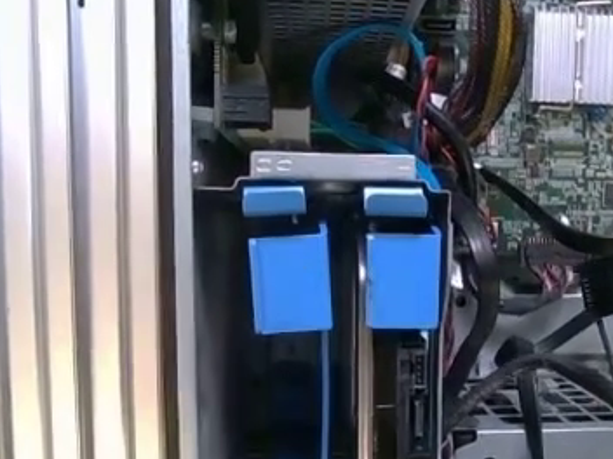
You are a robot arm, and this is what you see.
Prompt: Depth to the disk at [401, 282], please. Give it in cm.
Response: 18.6 centimetres

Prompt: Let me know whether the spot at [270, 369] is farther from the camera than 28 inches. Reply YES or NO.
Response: NO

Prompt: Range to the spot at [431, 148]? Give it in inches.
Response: 9.7 inches

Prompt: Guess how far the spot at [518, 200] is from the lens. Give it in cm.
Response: 31.3 centimetres

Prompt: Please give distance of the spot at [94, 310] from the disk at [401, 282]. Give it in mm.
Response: 206 millimetres

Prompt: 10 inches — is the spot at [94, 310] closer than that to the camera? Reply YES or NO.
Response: NO

